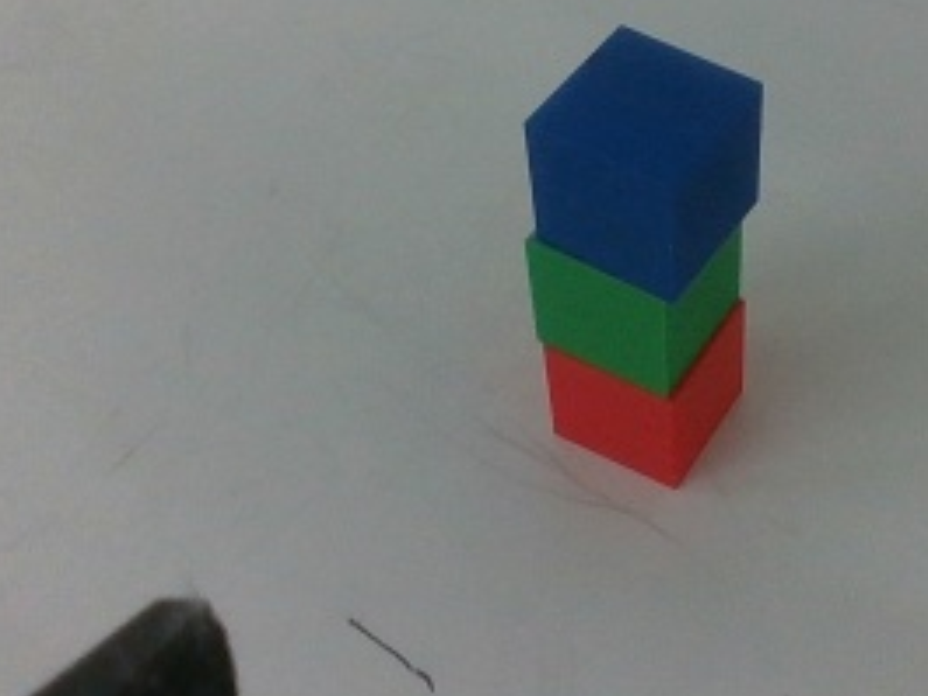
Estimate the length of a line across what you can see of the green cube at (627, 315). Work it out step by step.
Actual span ≈ 6.1 cm
Edges: (536, 318), (725, 312)
Span in pixels = √((725 - 536)² + (318 - 312)²) = 189 px
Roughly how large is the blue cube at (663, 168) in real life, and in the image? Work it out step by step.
Actual span ≈ 7.3 cm
Edges: (537, 109), (749, 209)
Span in pixels = √((749 - 537)² + (209 - 109)²) = 234 px
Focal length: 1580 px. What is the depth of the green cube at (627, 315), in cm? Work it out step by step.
Distance = focal length · actual span / span in pixels = 1580 · 6.1 / 189 = 51.0 cm
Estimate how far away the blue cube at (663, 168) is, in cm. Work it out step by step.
Distance = focal length · actual span / span in pixels = 1580 · 7.3 / 234 = 49.3 cm
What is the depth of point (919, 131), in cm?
66.4
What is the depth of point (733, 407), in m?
0.569
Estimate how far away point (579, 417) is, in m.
0.547
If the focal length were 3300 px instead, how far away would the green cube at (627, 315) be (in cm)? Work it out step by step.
Distance = focal length · actual span / span in pixels = 3300 · 6.1 / 189 = 106.5 cm
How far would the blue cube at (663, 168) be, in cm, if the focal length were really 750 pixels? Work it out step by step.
Distance = focal length · actual span / span in pixels = 750 · 7.3 / 234 = 23.4 cm
